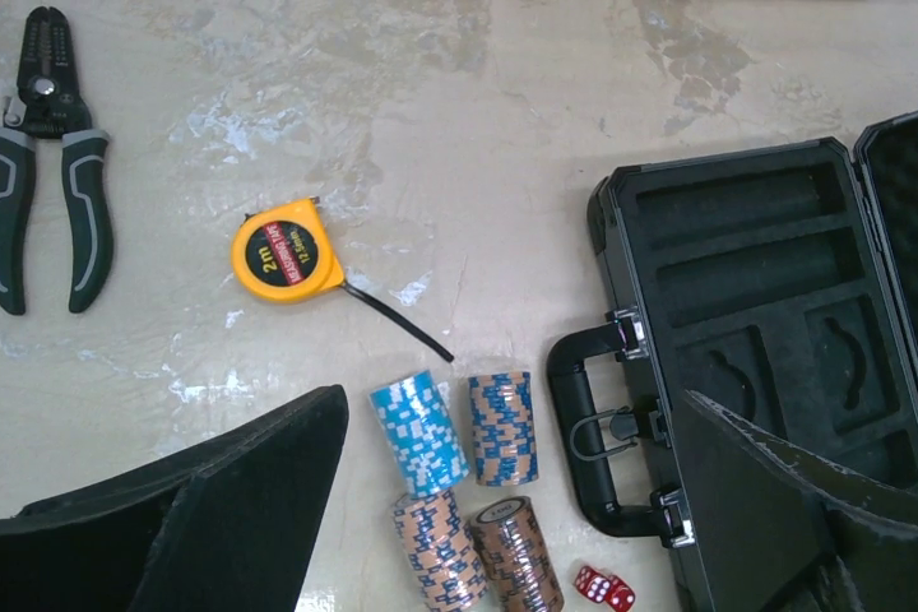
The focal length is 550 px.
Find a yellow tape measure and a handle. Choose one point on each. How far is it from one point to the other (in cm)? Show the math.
Yellow tape measure: pixel (287, 267), depth ≈ 32.4 cm
Handle: pixel (84, 143), depth ≈ 30.9 cm
Difference across the image ≈ 13.0 cm
Depth difference = 32.4 - 30.9 = 1.5 cm
Distance = √(difference across the image² + depth difference²) = √(13.0² + 1.5²) = 13.1 cm
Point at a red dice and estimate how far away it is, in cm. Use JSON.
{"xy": [590, 585], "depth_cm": 35.9}
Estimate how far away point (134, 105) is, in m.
0.328
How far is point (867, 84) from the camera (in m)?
0.504
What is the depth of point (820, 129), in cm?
48.2
